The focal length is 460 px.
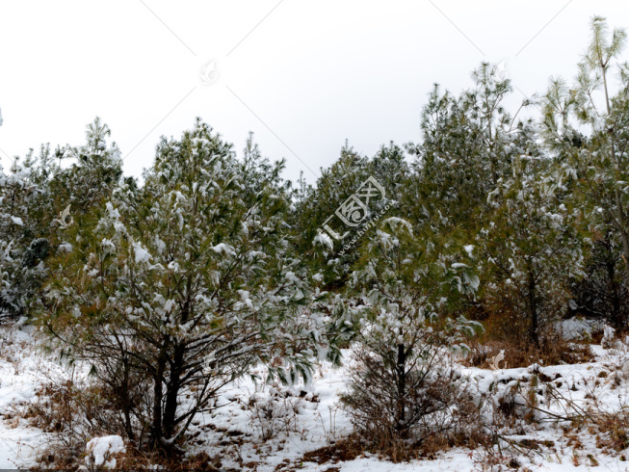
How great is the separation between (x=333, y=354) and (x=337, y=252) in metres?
6.59

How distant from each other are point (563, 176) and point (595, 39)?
5.77ft

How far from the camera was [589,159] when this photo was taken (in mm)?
4888

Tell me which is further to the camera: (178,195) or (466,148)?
(466,148)

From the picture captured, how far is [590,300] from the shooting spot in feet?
36.0

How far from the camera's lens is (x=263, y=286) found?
5.28 metres

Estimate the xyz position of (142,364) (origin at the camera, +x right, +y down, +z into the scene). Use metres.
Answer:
(-2.02, 1.51, 5.75)

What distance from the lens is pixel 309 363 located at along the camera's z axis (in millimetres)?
5474

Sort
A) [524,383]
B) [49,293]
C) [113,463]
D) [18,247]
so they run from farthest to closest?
[18,247]
[524,383]
[49,293]
[113,463]

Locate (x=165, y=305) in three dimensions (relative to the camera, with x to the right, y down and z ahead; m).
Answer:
(-1.49, 0.70, 4.86)

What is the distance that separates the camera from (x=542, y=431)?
5.43 metres

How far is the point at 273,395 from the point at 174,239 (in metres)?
3.26

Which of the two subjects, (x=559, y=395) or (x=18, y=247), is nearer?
(x=559, y=395)

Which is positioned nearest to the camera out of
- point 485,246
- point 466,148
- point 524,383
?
point 524,383

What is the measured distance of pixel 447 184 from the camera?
11.4 meters

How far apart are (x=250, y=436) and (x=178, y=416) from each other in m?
1.09

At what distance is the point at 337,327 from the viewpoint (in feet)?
18.5

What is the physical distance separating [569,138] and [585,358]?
13.9 ft

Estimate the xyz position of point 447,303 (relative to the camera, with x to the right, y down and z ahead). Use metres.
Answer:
(1.61, 0.82, 5.49)

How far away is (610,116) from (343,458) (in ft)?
16.2

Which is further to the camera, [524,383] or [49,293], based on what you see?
[524,383]

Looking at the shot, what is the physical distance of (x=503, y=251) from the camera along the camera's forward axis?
7.80 metres

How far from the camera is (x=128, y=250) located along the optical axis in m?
4.85
